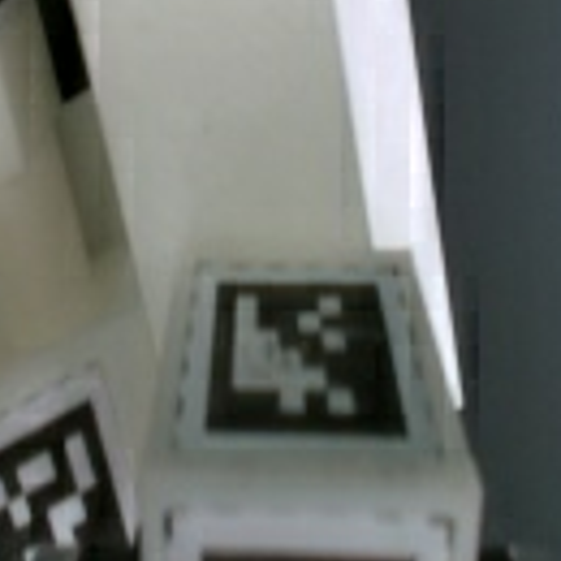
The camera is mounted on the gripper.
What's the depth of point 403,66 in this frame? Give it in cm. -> I'd say 15.7 cm.
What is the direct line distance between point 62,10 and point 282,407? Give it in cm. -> That's roughly 13.4 cm.
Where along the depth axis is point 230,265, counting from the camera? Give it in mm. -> Looks like 92 mm.
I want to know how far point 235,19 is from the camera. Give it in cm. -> Approximately 8.4 cm.
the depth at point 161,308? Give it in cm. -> Maybe 9.3 cm.
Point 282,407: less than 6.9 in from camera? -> Yes
